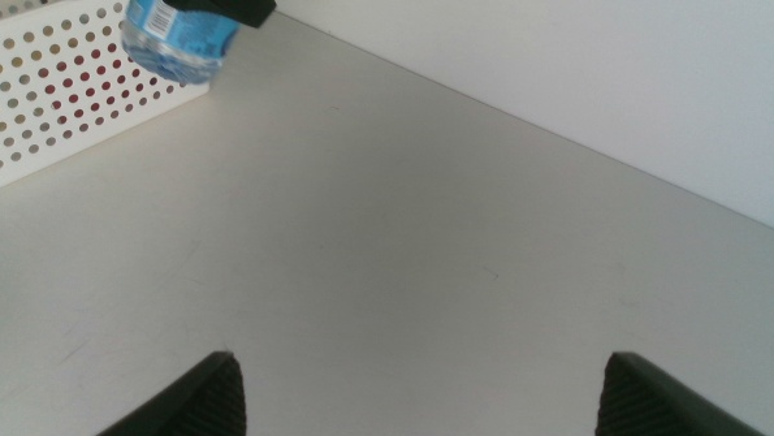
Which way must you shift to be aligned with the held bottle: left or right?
left
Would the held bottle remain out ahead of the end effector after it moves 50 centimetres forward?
No.
